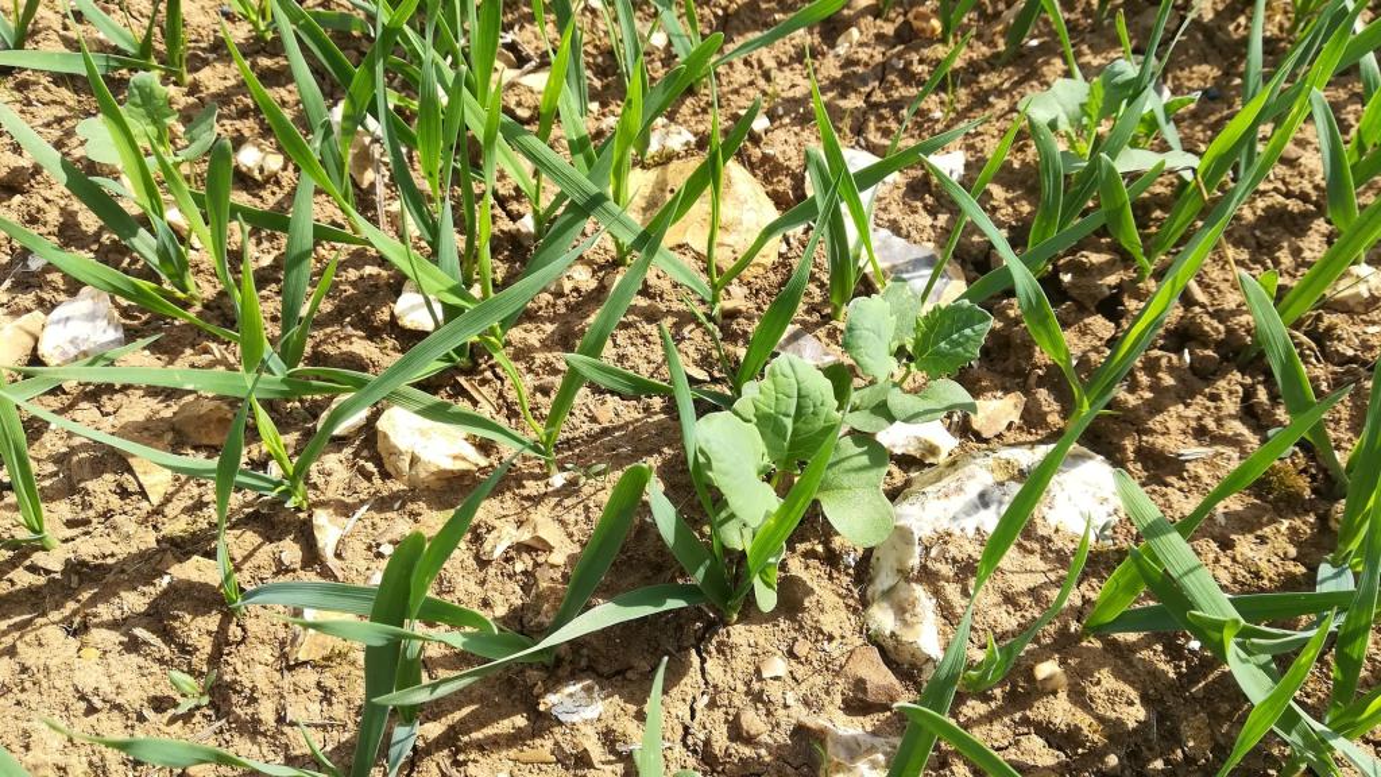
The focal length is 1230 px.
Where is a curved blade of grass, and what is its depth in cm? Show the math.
Position in the image: (565, 634)
Edge pixels: (375, 702), (695, 588)
Apparent size = sqrt((695 - 375)^2 + (702 - 588)^2) = 340 px
Actual size: about 9.8 cm
Depth = focal length * actual size / apparent size = 1230 * 9.8 / 340 = 35.5 cm
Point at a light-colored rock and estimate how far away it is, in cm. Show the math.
Position in the image: (962, 525)
Edge pixels: (865, 617), (1099, 456)
Apparent size = sqrt((1099 - 865)^2 + (617 - 456)^2) = 284 px
Actual size: about 9.1 cm
Depth = focal length * actual size / apparent size = 1230 * 9.1 / 284 = 39.4 cm
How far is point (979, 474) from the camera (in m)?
0.403
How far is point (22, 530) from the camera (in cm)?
40.0
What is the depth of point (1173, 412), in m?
0.427
